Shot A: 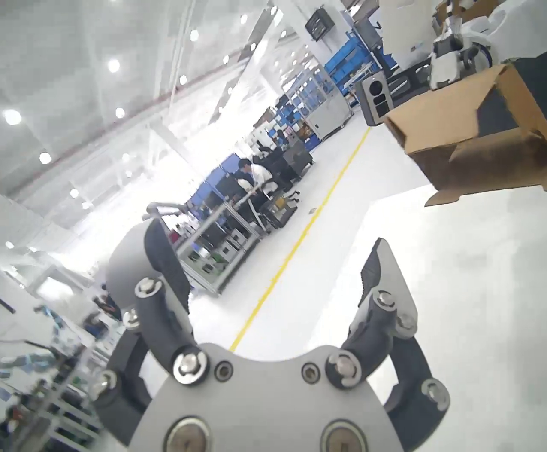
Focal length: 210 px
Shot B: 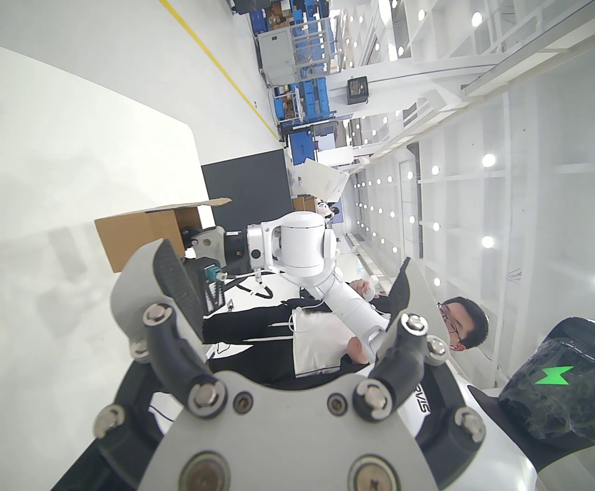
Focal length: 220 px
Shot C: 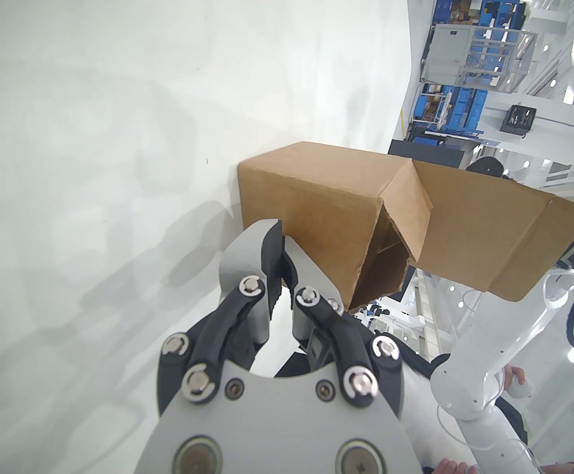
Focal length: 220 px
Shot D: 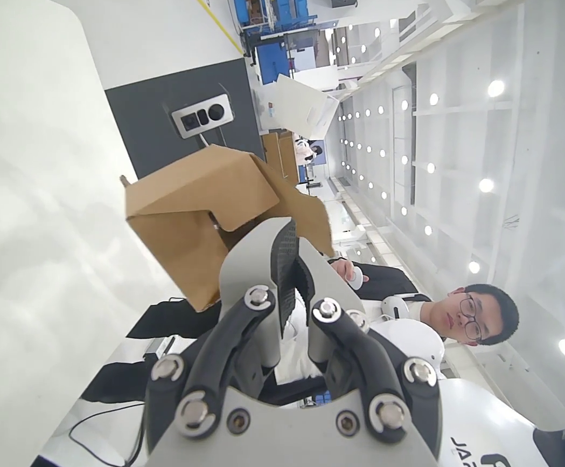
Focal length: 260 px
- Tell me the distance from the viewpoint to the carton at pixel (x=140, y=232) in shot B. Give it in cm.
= 31
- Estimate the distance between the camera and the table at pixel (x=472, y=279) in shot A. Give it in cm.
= 35
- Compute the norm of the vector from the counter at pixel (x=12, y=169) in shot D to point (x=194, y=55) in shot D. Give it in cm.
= 324
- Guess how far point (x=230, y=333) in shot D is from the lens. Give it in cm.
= 8
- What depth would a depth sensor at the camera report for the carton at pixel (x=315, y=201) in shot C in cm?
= 11
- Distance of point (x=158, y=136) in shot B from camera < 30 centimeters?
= no
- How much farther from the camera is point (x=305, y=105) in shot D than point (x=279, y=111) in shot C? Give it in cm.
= 96
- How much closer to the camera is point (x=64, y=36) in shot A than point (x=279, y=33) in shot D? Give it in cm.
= 214
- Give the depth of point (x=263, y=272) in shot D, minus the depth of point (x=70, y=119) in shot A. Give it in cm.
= -454
